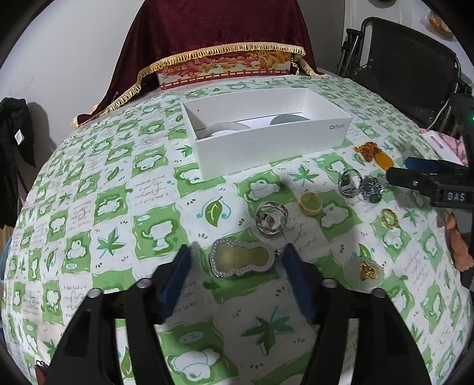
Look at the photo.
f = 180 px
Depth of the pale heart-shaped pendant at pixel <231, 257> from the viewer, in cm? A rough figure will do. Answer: approx. 12 cm
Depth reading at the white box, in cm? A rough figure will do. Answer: approx. 16 cm
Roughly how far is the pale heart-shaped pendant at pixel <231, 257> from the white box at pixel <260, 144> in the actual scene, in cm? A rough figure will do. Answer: approx. 10 cm
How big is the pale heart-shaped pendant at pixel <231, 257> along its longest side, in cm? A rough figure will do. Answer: approx. 4 cm
